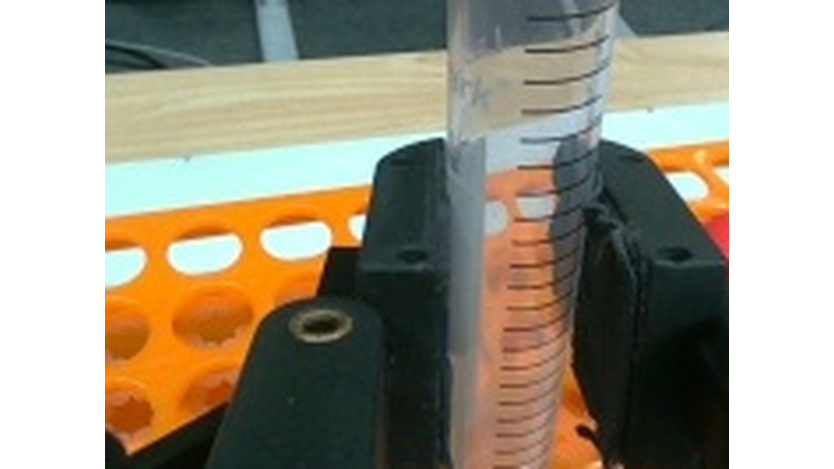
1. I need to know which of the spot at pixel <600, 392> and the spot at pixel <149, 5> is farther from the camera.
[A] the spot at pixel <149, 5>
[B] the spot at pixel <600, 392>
A
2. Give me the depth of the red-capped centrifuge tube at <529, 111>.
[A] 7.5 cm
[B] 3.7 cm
A
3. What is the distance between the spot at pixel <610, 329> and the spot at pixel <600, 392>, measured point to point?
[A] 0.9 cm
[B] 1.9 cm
A
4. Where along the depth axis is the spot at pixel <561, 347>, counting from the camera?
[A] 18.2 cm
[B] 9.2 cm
B
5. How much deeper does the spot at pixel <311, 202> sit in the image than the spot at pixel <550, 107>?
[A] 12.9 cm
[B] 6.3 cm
A
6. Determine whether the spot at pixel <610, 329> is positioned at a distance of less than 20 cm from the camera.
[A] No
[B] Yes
B
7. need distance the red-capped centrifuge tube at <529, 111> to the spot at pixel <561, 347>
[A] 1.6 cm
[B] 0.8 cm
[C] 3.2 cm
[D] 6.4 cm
C
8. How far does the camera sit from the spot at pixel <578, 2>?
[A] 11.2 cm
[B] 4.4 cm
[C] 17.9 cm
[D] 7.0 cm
D
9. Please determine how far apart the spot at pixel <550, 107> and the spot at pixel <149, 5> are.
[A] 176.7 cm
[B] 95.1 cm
A
